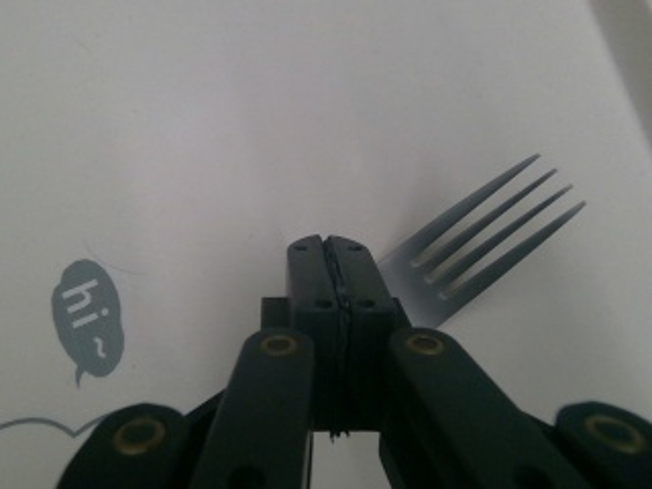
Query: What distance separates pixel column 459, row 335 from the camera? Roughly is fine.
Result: About 131 mm.
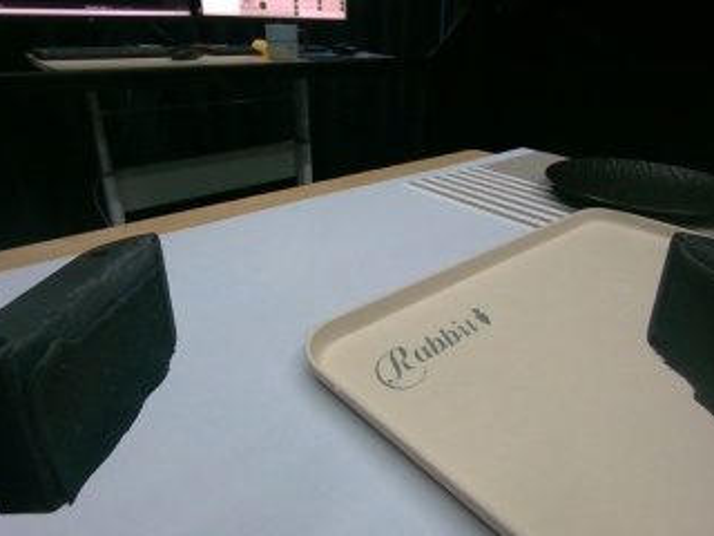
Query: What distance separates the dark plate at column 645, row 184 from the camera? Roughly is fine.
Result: About 573 mm.
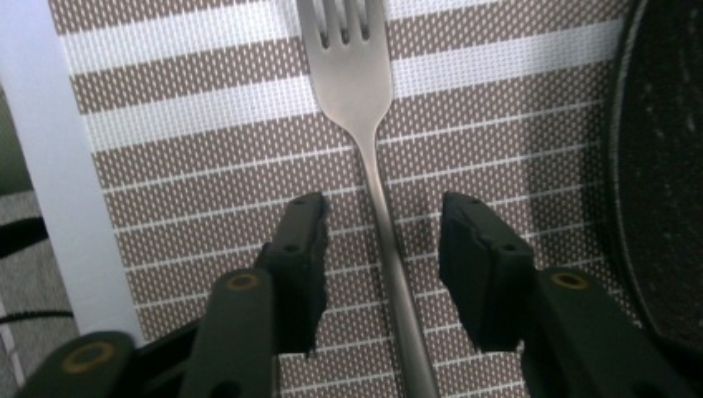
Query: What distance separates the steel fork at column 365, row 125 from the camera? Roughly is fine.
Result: About 107 mm.
